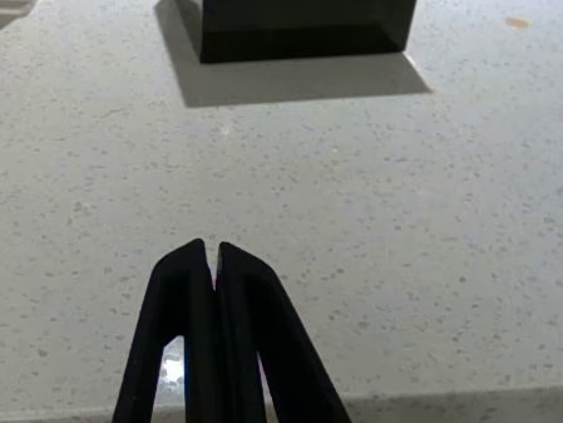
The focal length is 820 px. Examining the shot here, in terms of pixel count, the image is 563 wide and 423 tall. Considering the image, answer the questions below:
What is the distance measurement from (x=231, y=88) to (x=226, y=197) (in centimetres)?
11.4

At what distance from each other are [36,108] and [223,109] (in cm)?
10.6

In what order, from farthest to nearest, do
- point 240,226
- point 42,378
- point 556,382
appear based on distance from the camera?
point 240,226 → point 556,382 → point 42,378

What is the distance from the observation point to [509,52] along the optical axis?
56.8cm

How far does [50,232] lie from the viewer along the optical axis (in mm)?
371

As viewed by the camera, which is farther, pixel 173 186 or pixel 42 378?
pixel 173 186

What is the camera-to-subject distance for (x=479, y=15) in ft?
2.00

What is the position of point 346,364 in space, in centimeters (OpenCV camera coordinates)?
(2.5, 5.9, 32.1)

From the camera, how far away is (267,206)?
0.40 metres

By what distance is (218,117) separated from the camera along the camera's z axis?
18.57 inches

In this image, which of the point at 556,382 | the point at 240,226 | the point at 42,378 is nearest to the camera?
the point at 42,378

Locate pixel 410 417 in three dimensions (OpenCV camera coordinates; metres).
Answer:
(0.048, 0.078, 0.317)

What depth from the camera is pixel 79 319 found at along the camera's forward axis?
0.33m

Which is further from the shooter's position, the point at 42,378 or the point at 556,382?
the point at 556,382

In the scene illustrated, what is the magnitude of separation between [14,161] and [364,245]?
0.599ft

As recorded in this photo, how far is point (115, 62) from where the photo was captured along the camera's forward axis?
1.700 ft

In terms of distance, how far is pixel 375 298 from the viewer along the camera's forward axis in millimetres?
357

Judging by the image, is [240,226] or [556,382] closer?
[556,382]

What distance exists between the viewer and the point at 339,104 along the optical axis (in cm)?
49.3

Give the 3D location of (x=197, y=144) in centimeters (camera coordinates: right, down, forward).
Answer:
(-4.5, -3.5, 44.5)

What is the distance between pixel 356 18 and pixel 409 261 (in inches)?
8.16

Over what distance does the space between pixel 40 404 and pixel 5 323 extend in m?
0.05

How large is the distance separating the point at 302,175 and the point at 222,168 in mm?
41
